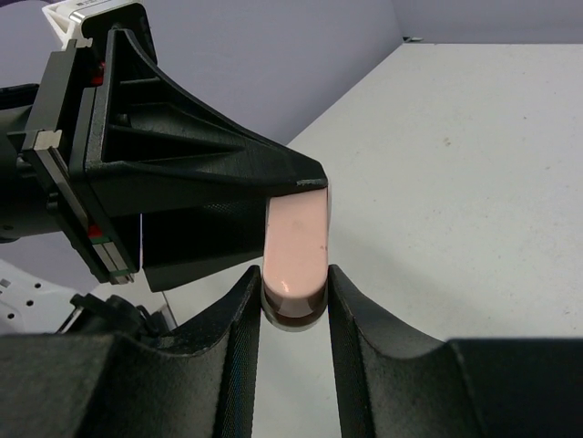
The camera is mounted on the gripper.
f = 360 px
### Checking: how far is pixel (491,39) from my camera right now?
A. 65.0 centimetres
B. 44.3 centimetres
A. 65.0 centimetres

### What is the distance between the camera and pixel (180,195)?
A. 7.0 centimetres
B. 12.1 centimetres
B. 12.1 centimetres

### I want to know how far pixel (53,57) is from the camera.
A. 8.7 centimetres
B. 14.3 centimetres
B. 14.3 centimetres

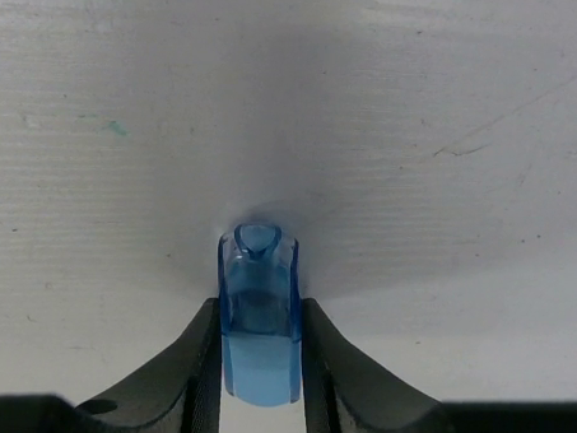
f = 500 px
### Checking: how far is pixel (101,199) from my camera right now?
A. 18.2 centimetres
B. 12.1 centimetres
B. 12.1 centimetres

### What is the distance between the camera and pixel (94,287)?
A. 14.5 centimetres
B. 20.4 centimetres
A. 14.5 centimetres

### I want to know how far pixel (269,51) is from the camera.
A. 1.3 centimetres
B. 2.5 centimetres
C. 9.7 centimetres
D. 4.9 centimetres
C. 9.7 centimetres

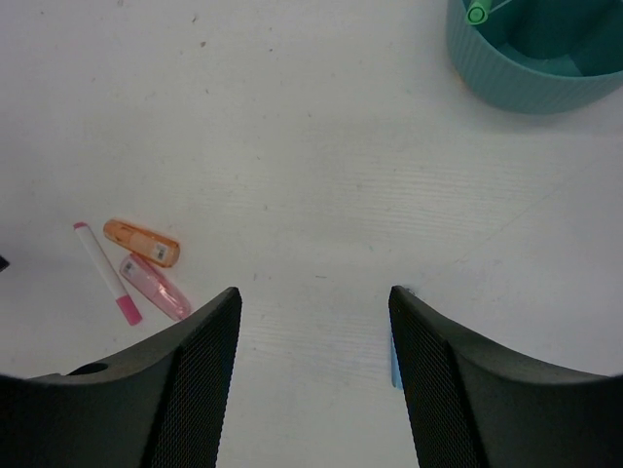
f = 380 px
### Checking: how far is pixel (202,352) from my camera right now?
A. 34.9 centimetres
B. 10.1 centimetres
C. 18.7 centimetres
B. 10.1 centimetres

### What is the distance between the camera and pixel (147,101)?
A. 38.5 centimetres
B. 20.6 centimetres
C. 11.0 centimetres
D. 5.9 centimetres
A. 38.5 centimetres

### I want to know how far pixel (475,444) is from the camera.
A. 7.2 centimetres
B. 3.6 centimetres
A. 7.2 centimetres

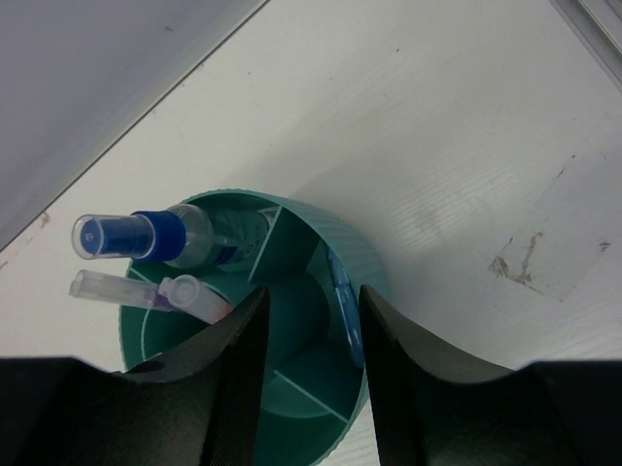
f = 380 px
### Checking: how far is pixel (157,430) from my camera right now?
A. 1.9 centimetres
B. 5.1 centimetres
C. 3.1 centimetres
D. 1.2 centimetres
B. 5.1 centimetres

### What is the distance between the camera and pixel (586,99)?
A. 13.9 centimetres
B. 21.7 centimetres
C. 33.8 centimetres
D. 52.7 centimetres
B. 21.7 centimetres

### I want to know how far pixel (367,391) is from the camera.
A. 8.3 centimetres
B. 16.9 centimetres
B. 16.9 centimetres

